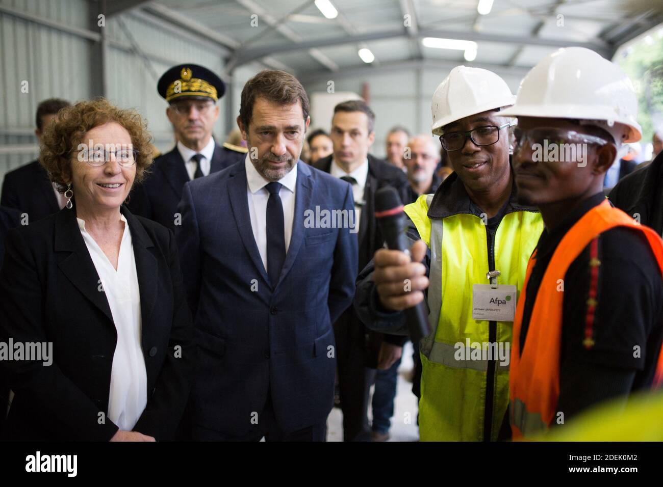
By my estimate, the eyeglasses @ (551, 138) are one hundred fourteen centimetres from the camera.
From the lens, the afpa id badge @ (494, 302) is about one hundred forty centimetres away.
Of the pair the black-framed glasses @ (473, 135) and the white hard hat @ (581, 93), the one farther out is the black-framed glasses.
Between the spot at pixel (201, 209) and the handheld microphone @ (399, 242), the object deeper in the scene is the spot at pixel (201, 209).
The z-distance from the camera to the spot at pixel (5, 220) is two hundred centimetres.
